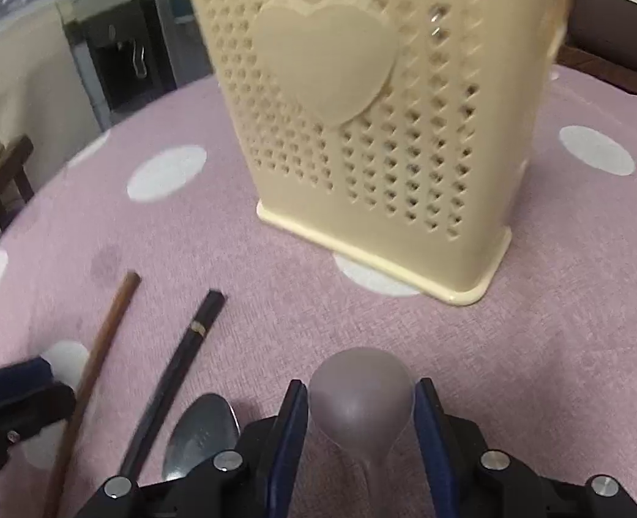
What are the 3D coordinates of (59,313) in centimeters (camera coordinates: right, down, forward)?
(-16.4, 2.9, 19.3)

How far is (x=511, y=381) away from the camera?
12.7 centimetres

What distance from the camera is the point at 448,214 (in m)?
0.129

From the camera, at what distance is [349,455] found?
0.118 meters

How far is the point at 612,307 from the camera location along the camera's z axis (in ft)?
0.456

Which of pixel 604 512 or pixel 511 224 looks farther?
pixel 511 224

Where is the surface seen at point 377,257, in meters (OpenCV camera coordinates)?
(0.028, -0.001, 0.174)

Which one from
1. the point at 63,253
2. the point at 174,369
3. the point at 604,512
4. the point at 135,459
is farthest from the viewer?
the point at 63,253

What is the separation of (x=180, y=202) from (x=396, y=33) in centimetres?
19.1

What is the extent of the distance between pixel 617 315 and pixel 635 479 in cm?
8.0

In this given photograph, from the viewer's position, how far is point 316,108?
0.428ft

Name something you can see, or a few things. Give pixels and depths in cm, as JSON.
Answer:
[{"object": "metal spoon", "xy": [198, 431], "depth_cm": 11.3}, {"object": "black chopstick", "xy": [177, 364], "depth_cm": 15.3}, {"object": "brown chopstick", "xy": [100, 345], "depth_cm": 16.7}, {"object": "translucent plastic spoon", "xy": [357, 400], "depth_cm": 11.6}]

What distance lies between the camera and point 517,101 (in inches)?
3.39

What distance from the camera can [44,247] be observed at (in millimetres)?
246

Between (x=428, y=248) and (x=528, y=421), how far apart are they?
80 millimetres

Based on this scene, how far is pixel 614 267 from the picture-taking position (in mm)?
154

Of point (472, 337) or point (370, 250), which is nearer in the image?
point (472, 337)

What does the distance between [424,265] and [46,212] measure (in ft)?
1.089
